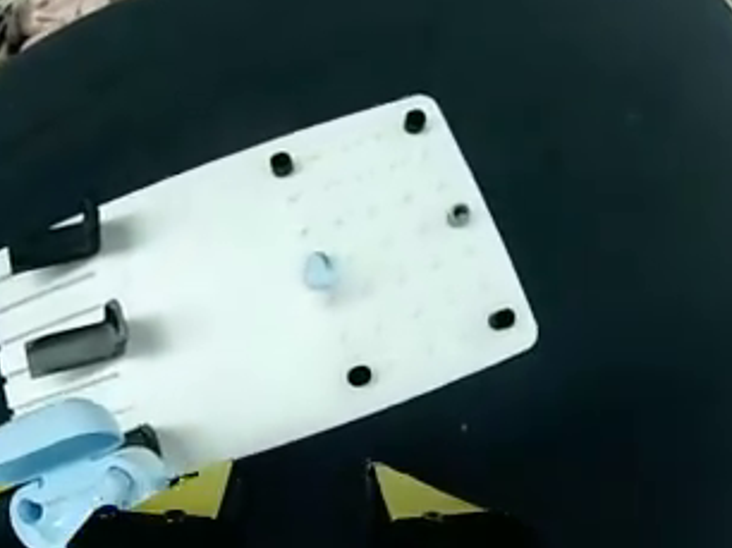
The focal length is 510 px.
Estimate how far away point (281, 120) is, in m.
0.295
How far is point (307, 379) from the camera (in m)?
0.254
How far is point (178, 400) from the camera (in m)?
0.255
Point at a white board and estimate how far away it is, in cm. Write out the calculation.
Position in the image: (238, 360)
Edge pixels: (198, 167), (299, 436)
Size in the image = √((299 - 198)² + (436 - 167)²) = 287 px
True size ≈ 15.9 cm
Depth = focal length · true size / size in the image = 510 · 15.9 / 287 = 28.3 cm
